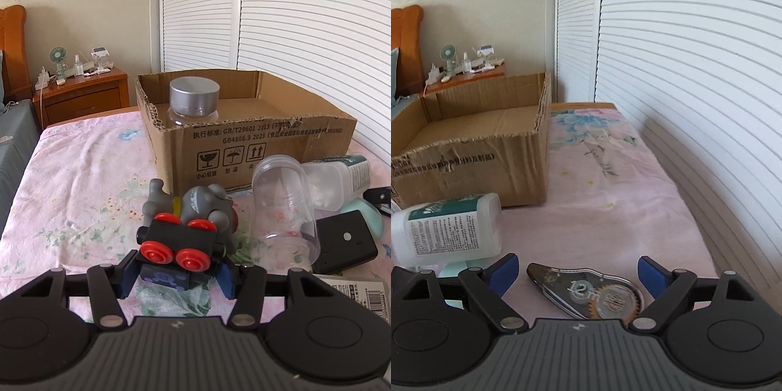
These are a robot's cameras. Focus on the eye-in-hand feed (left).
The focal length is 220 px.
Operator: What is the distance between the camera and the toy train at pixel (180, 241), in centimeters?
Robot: 12.1 centimeters
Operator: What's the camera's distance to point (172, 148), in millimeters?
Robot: 169 millimeters
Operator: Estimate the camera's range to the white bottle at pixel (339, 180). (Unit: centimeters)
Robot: 16.5 centimeters
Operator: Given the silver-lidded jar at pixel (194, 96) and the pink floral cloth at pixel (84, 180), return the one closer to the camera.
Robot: the silver-lidded jar
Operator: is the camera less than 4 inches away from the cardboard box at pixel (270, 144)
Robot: no
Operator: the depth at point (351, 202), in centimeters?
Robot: 19.0 centimeters
